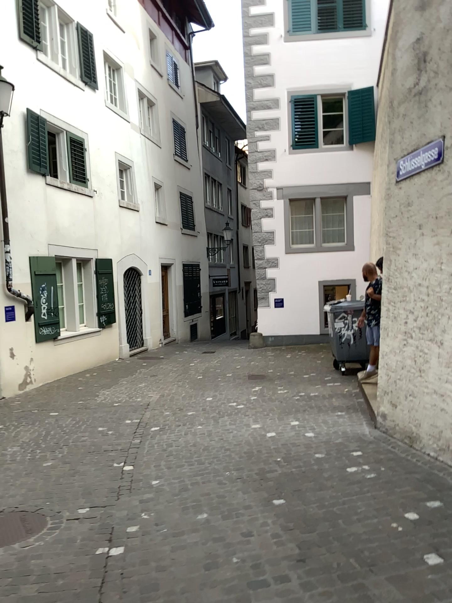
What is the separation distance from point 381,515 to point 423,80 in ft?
12.1

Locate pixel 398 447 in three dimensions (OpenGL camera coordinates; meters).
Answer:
(1.65, -1.46, -4.78)

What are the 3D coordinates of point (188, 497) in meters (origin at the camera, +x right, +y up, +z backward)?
(-0.29, -1.59, -3.93)

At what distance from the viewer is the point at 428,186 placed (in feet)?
14.4

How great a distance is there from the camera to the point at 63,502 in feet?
13.0

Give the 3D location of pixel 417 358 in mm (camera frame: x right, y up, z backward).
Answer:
(1734, -571, -4520)

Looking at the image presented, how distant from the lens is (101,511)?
3.75 meters

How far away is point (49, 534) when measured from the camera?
3.34m

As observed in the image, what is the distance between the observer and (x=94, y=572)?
285 centimetres

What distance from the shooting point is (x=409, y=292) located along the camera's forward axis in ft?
15.3

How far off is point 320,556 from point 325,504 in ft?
2.53

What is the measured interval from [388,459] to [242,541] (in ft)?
6.41

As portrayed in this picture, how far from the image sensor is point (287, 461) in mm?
4637

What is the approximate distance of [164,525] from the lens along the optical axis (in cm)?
342

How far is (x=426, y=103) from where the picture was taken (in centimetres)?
447
